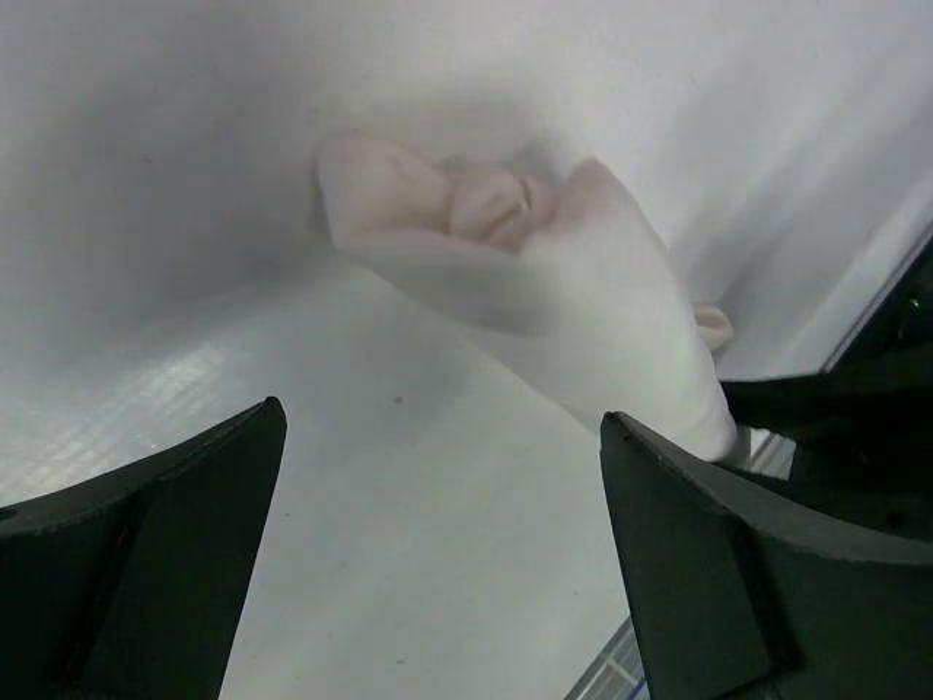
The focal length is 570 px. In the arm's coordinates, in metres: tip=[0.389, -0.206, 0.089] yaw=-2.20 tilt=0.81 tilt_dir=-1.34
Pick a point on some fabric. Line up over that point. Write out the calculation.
Fabric: pixel (429, 219)
Where the gripper would land: (331, 349)
Error right in the picture ≈ 0.027 m
Error up in the picture ≈ 0.047 m
Picture right, in the arm's axes = (cos(yaw), sin(yaw)) = (cos(-2.20), sin(-2.20)) = (-0.589, -0.808)
Picture up, in the arm's axes = (-sin(yaw), cos(yaw)) = (0.808, -0.589)
Move = error right × picture right + error up × picture up = 0.027 × (-0.589, -0.808) + 0.047 × (0.808, -0.589) = (0.022, -0.049) m
Target = tip + move = (0.389, -0.206) + (0.022, -0.049) = (0.411, -0.255) m
Distance to move = √(0.022² + (-0.049)²) = 0.054 m
Lined up already (within 0.02 m)? 0.054 ≥ 0.02, so no
